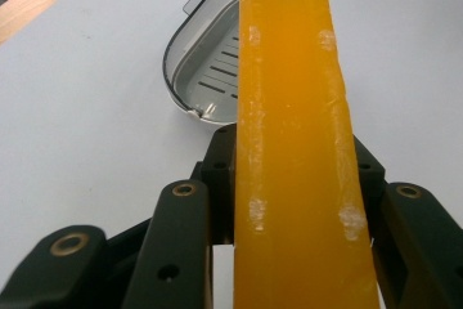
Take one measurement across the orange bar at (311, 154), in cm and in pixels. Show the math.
Real size: about 3.3 cm
Edge pixels: (237, 154), (354, 154)
Apparent size = 354 - 237 = 117 px
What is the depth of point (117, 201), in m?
0.21
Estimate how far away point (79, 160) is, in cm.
22.0
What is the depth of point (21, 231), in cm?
20.2
